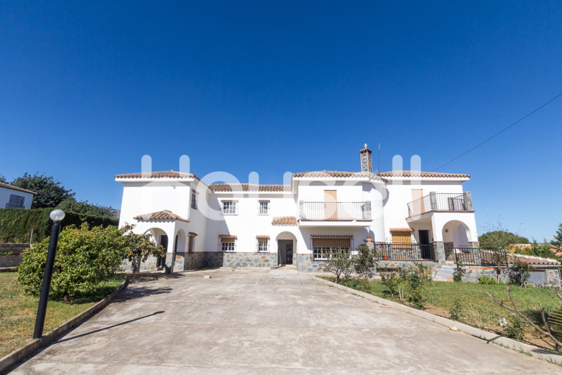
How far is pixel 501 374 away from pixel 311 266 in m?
13.1

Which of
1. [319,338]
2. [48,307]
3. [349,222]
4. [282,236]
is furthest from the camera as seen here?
[282,236]

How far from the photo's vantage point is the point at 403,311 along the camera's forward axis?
25.3ft

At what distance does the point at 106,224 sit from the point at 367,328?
24569 millimetres

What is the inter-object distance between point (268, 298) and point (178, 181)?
39.9 feet

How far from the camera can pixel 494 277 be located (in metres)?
13.6

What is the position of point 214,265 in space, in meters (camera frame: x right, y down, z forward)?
(-5.42, 6.34, 20.86)

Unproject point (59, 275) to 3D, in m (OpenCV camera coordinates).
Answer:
(-6.23, 2.47, 7.16)

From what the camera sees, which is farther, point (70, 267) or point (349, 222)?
point (349, 222)

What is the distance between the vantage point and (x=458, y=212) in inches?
637

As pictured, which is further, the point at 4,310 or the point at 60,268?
the point at 60,268

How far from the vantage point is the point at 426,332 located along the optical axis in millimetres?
5945

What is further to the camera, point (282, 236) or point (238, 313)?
point (282, 236)

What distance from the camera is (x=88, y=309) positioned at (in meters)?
6.79

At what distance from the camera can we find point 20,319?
5809 mm

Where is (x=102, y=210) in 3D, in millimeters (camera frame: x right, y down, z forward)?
(-27897, 3513, 39750)

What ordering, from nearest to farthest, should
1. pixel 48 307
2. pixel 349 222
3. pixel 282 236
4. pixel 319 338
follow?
pixel 319 338
pixel 48 307
pixel 349 222
pixel 282 236

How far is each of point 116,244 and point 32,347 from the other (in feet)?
16.0

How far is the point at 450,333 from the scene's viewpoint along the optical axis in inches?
233

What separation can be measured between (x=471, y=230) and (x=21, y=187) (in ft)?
147

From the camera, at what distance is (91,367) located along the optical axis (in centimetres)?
410

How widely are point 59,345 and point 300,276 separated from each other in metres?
11.8

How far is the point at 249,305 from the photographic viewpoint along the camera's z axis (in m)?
8.18
